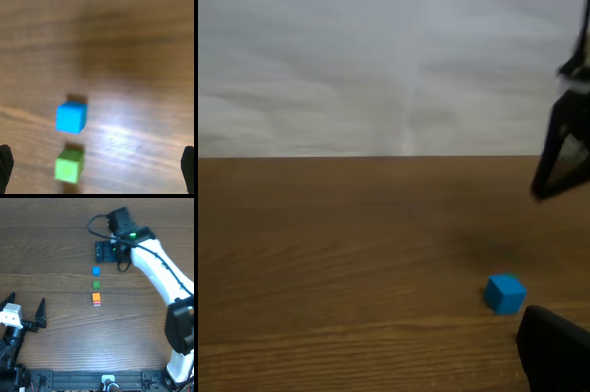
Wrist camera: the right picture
Q1. Estimate the distance between the fingertips and the blue cube at pixel (505,293). In mm, please. A rough figure will do. Digits only.
A1. 289

